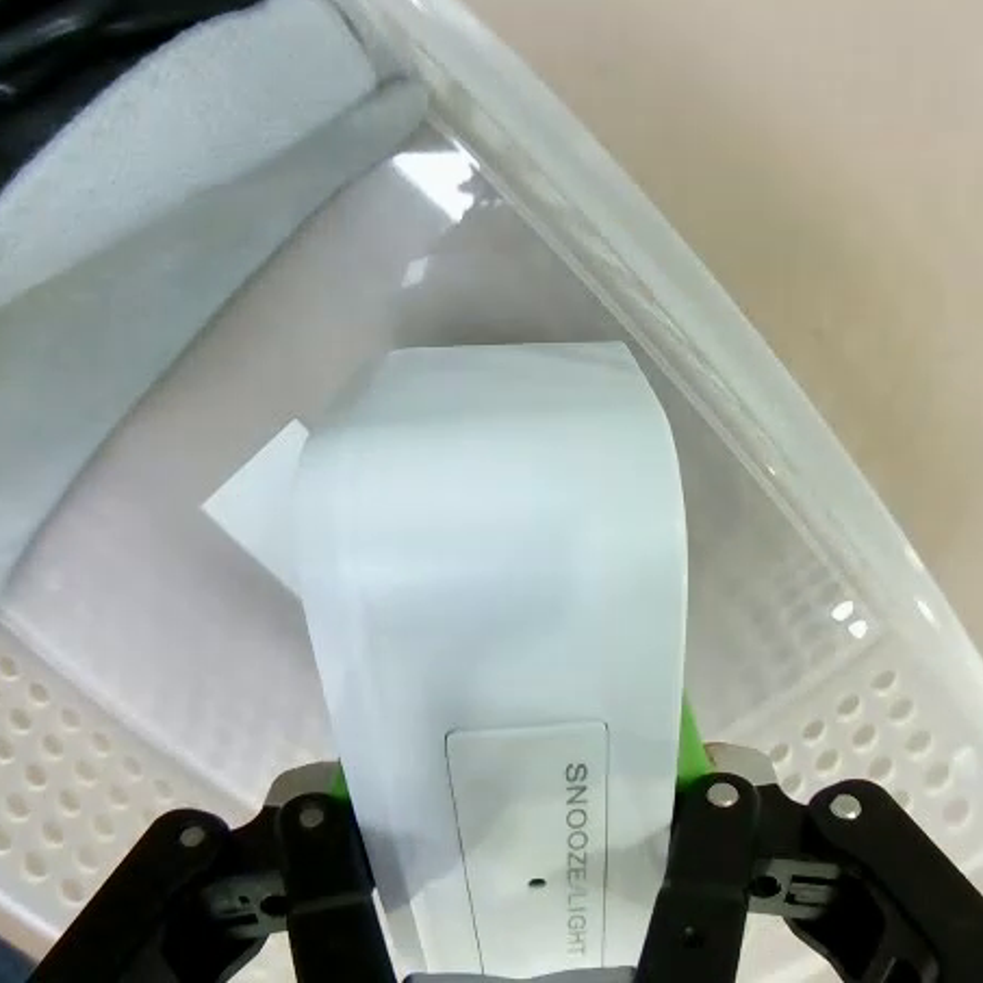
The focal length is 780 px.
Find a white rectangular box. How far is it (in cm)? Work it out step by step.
Location: (482, 569)
Opposite edges: (317, 665), (684, 655)
Apparent span = sqrt((684 - 317)**2 + (665 - 655)**2) = 367 px
Real span ~ 4.5 cm
Depth = focal length * real span / apparent span = 780 * 4.5 / 367 = 9.6 cm
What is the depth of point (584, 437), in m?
0.090
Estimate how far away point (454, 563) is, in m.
0.087
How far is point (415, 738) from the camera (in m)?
0.097
